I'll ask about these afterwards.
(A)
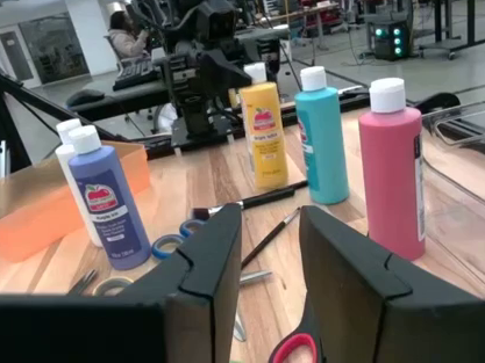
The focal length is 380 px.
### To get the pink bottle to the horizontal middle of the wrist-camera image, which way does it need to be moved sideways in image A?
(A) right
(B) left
(B) left

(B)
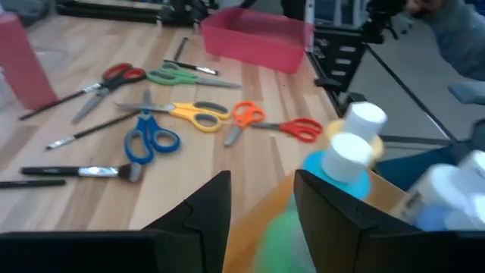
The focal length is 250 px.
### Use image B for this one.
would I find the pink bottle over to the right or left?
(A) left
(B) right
(A) left

